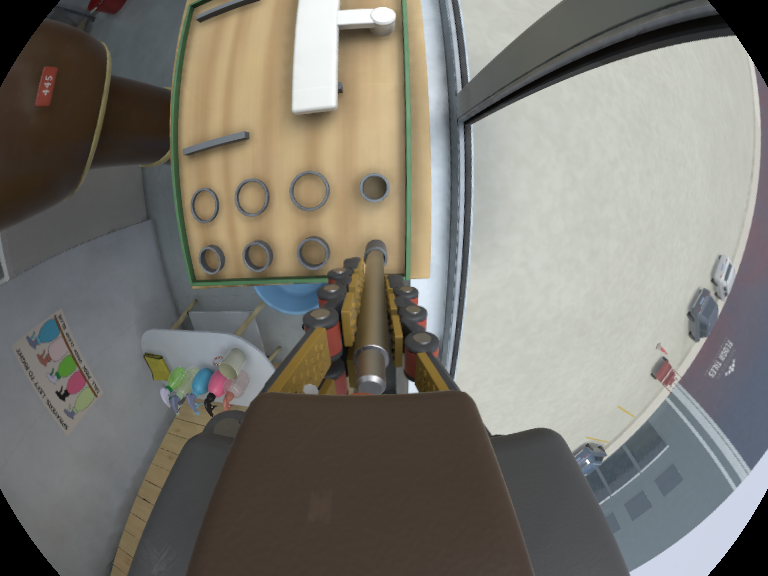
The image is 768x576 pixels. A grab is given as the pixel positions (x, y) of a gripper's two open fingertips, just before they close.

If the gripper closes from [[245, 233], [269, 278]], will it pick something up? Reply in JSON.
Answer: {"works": false, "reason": "blocked"}

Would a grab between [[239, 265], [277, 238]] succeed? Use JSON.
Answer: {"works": true}

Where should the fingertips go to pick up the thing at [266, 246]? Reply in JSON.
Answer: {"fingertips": [[240, 262], [280, 247]]}

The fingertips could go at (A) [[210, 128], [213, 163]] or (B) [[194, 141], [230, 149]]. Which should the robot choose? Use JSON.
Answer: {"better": "A", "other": "slips"}

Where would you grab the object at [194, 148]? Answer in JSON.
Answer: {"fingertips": [[215, 131], [216, 156]]}

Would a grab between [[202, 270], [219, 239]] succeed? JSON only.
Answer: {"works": true}

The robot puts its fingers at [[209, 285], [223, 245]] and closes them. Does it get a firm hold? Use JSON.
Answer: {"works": false, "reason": "blocked"}

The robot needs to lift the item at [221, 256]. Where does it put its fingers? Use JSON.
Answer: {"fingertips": [[197, 268], [235, 264]]}

